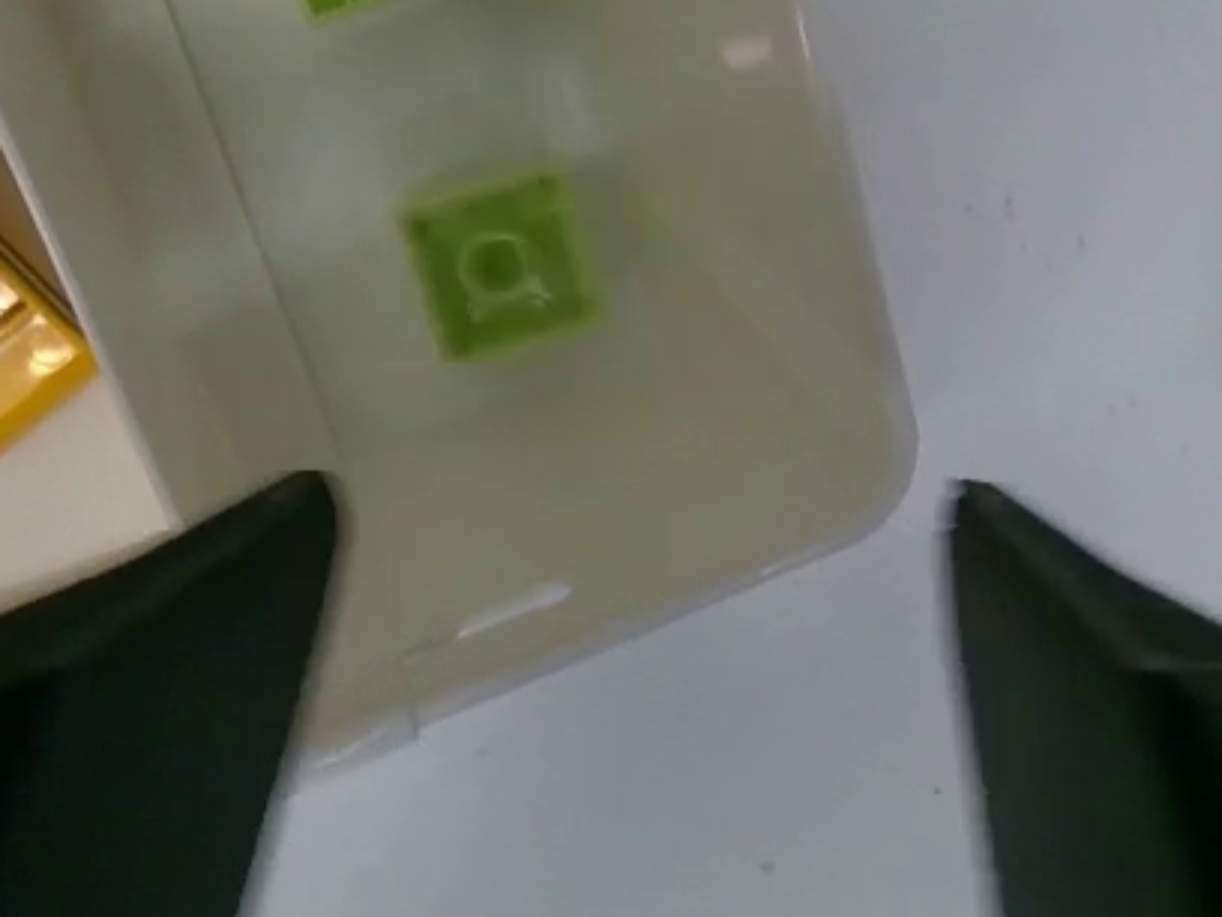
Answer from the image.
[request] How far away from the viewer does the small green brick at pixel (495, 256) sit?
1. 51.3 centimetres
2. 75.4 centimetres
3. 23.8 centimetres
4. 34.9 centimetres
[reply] 3
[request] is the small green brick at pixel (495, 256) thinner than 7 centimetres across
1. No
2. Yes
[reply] 2
